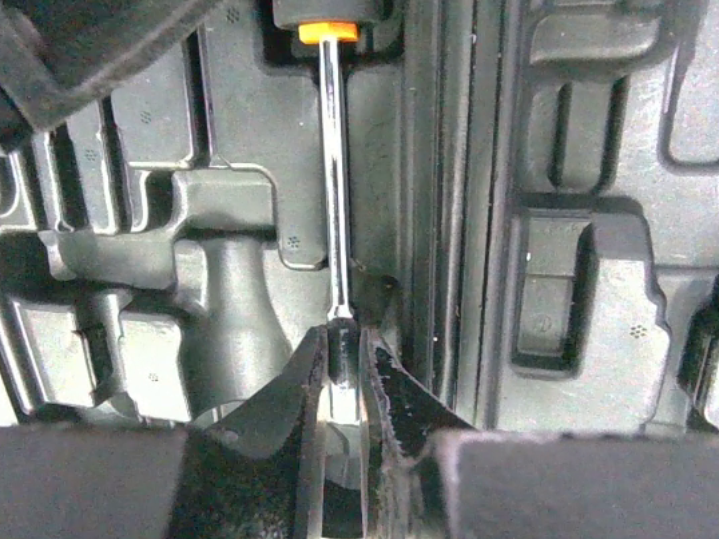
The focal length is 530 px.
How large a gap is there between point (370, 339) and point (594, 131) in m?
0.069

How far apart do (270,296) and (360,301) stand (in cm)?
2.5

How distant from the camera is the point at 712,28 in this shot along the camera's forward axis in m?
0.107

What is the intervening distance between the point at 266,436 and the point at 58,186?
10.6 centimetres

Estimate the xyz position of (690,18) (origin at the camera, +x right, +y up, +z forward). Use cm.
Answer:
(6.7, 5.1, 10.6)

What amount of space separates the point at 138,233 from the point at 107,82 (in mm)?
80

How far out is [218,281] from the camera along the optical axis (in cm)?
14.1

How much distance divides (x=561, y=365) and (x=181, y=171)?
10.7 centimetres

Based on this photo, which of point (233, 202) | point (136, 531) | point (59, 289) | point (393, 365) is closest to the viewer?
point (136, 531)

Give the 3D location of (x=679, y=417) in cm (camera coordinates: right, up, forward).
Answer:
(8.2, -3.8, 13.5)

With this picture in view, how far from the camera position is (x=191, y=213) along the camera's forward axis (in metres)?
0.139

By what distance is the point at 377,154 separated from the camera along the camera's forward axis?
12.0cm

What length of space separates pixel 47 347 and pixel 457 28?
5.83 inches

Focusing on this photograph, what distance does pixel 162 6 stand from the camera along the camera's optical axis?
0.073 meters

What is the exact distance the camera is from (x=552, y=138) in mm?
119

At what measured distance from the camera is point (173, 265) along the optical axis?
5.76 inches

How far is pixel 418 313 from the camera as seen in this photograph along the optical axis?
12.6 cm

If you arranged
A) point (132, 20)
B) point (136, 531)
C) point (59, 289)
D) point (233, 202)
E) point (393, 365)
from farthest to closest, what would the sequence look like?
point (59, 289), point (233, 202), point (393, 365), point (132, 20), point (136, 531)

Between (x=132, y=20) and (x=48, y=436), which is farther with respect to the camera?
(x=132, y=20)

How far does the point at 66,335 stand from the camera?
156 millimetres

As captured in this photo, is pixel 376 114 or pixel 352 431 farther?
pixel 352 431

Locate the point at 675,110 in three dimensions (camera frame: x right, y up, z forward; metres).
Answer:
(0.068, 0.034, 0.113)

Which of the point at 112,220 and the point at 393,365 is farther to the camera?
the point at 112,220
